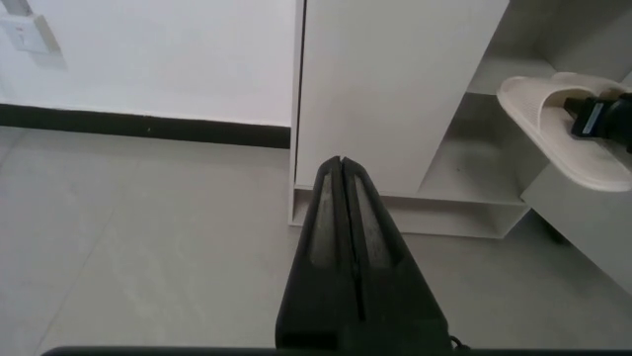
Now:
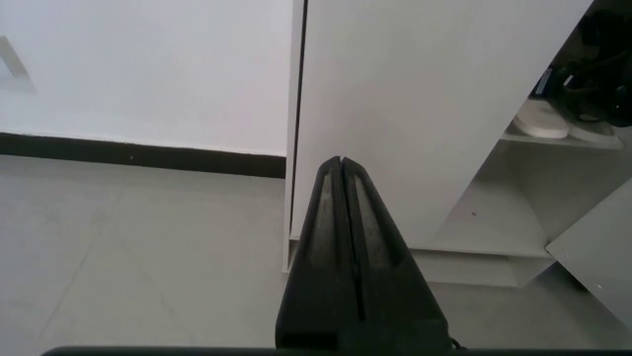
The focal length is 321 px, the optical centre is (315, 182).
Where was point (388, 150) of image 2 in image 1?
[379, 97]
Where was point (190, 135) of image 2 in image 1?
[203, 108]
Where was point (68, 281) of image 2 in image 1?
[100, 232]
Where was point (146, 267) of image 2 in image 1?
[168, 220]
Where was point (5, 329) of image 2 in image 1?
[50, 269]
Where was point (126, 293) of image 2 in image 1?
[152, 241]
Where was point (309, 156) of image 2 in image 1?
[314, 104]
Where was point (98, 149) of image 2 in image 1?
[120, 122]
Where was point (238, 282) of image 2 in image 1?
[250, 232]
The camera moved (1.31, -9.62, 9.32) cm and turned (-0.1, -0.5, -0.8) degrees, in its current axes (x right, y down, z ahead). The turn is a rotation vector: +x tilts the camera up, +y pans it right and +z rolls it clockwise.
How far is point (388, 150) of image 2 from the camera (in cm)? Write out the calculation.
Match in image 1: (379, 97)
Lens distortion: small
Corrected for the turn = (379, 97) rotated by (0.1, 0.5, 0.8) degrees = (383, 97)
Parallax in y = 97 - 150 = -53 px
Pixels from centre = 97 - 182 = -85 px
Depth = (focal length · move down - pixels from centre · move ahead) / parallax = (321 · (-9.62) - (-85) · 9.32) / (-53) = (-3088.02 - (-792.2)) / (-53) = -2295.82 / (-53) = 43.3 cm
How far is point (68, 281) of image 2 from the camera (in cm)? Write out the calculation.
Match in image 1: (100, 232)
Lens distortion: small
Corrected for the turn = (100, 232) rotated by (0.1, 0.5, 0.8) degrees = (103, 228)
Parallax in y = 228 - 281 = -53 px
Pixels from centre = 228 - 182 = 46 px
Depth = (focal length · move down - pixels from centre · move ahead) / parallax = (321 · (-9.62) - 46 · 9.32) / (-53) = (-3088.02 - 428.72) / (-53) = -3516.74 / (-53) = 66.4 cm
